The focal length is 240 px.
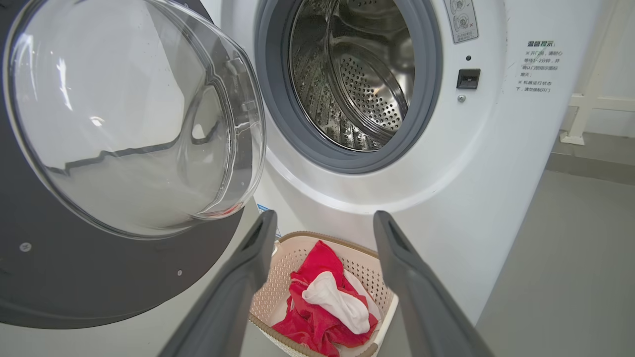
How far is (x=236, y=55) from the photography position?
0.31 metres

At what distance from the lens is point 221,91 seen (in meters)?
0.30

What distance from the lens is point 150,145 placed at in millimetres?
232

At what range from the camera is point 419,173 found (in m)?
0.37

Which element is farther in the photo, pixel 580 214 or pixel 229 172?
pixel 580 214

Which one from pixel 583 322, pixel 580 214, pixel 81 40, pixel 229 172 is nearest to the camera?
pixel 81 40

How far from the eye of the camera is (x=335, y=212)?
506mm

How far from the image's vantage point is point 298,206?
1.893ft

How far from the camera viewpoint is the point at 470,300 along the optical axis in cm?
41.7

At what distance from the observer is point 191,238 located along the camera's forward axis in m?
0.32

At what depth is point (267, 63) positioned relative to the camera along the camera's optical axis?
0.45 metres

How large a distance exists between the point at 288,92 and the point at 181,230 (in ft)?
1.16

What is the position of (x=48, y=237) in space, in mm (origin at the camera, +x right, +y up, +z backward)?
(-217, -32, -189)

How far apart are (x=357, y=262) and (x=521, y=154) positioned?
352 mm

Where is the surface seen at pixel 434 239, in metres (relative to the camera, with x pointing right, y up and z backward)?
(0.190, -0.066, -0.393)

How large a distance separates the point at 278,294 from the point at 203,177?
0.37m

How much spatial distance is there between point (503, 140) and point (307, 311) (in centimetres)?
38.8

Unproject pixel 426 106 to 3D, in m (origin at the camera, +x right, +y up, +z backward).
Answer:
(0.141, 0.118, -0.313)

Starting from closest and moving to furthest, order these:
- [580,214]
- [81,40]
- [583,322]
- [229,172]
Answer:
[81,40] → [229,172] → [583,322] → [580,214]

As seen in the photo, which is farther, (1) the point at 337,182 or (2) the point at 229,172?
(1) the point at 337,182

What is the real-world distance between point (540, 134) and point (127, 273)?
0.46 meters

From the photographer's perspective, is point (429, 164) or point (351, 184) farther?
point (351, 184)

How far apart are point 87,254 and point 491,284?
1.686ft
